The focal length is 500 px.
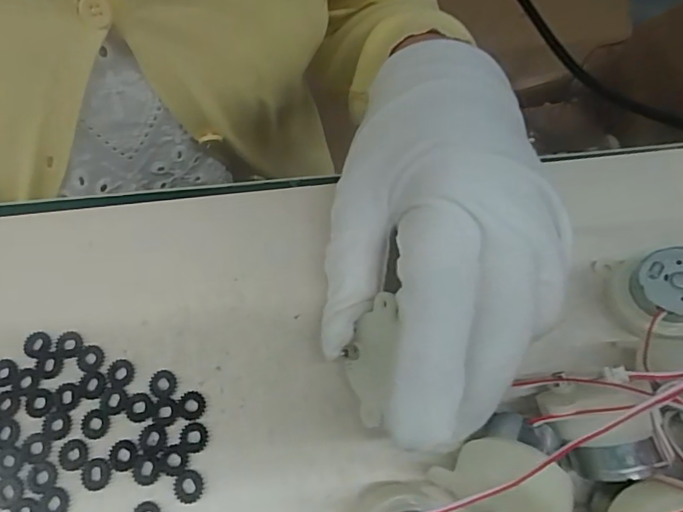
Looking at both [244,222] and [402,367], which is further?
[244,222]

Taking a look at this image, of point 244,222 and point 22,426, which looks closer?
point 22,426

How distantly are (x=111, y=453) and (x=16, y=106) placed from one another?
0.148m

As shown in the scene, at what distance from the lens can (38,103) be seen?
19.5 centimetres

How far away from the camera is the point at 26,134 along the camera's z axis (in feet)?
0.662

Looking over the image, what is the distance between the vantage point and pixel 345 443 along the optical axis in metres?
0.184

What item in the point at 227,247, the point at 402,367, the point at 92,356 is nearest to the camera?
the point at 402,367

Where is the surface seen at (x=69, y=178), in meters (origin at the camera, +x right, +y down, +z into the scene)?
(-0.135, -0.038, 0.228)

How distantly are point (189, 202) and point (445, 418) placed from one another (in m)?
0.143

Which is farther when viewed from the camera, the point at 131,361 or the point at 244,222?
the point at 244,222

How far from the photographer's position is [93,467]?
0.556 ft

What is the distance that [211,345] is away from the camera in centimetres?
19.3

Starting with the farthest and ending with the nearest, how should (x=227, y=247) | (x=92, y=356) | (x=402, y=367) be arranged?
(x=227, y=247) > (x=92, y=356) > (x=402, y=367)

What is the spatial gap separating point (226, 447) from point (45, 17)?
0.179 m

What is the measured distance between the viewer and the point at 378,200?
7.30 inches

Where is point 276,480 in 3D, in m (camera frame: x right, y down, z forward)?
(-0.024, 0.079, 0.176)

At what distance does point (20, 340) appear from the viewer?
0.601ft

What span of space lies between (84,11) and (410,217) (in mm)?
149

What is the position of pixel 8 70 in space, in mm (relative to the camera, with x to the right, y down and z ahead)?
(-135, -76, 182)

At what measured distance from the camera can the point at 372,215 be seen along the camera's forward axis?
0.608 ft

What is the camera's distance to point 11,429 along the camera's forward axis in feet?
0.556

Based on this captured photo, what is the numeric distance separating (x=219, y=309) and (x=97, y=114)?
0.108 m

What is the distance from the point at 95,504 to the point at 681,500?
0.589 feet
